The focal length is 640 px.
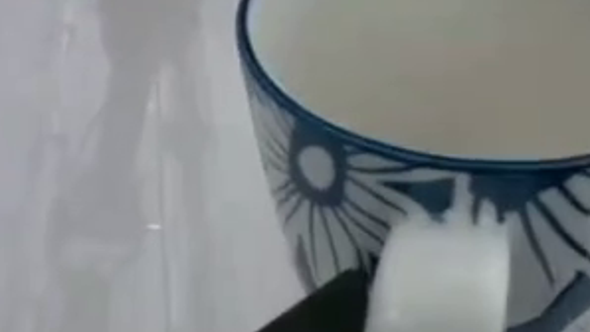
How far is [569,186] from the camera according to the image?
0.088m

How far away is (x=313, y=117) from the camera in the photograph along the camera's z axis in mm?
98

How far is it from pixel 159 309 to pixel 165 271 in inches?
0.78

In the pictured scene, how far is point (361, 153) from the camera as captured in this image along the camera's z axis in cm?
9.4

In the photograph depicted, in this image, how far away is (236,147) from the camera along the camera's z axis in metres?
0.375

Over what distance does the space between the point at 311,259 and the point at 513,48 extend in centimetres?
6.6

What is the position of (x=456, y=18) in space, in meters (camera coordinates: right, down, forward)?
(0.036, -0.033, 0.140)

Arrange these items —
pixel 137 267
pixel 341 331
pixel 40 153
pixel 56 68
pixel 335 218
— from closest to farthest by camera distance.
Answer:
1. pixel 341 331
2. pixel 335 218
3. pixel 137 267
4. pixel 40 153
5. pixel 56 68

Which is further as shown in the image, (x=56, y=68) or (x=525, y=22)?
(x=56, y=68)

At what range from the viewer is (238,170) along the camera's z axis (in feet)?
1.188

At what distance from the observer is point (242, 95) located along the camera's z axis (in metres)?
0.411

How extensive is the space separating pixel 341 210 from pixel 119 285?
8.25 inches

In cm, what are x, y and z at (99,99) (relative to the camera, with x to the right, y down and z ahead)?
(-10.2, -3.6, 37.1)

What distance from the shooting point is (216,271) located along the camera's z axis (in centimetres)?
30.9

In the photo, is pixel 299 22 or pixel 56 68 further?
pixel 56 68

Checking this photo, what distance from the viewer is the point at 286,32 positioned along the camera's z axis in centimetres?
12.7

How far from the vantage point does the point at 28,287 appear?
0.279m

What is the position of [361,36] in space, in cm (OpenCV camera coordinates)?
(1.5, -2.8, 13.8)

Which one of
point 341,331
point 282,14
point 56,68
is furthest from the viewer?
point 56,68

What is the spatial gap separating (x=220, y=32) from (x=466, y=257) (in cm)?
38.5

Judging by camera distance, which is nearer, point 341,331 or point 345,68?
point 341,331

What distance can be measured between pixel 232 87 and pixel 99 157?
10.3cm

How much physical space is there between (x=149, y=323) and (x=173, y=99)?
0.493ft
